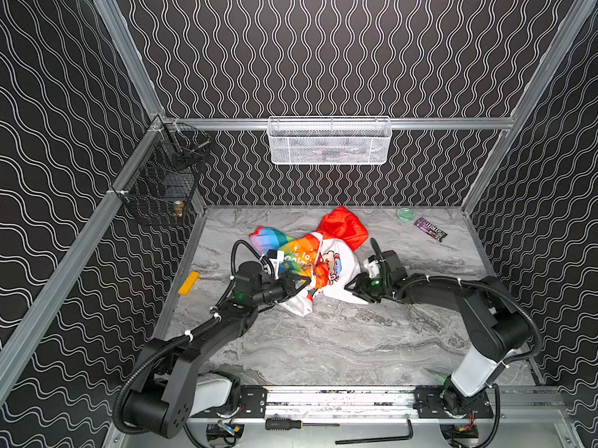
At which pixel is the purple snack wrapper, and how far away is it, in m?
(422, 223), 1.148 m
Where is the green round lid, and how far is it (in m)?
(405, 214), 1.187 m
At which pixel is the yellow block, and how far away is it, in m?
(190, 281), 0.987 m
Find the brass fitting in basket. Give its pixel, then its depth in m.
(178, 205), 0.819 m
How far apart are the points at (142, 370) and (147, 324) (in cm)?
56.8
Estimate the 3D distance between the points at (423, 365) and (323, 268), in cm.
41.1
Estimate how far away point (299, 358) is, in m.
0.834
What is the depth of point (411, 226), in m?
1.161
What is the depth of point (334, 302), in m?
0.945
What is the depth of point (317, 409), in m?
0.751
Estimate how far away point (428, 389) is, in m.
0.773
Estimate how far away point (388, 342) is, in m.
0.864
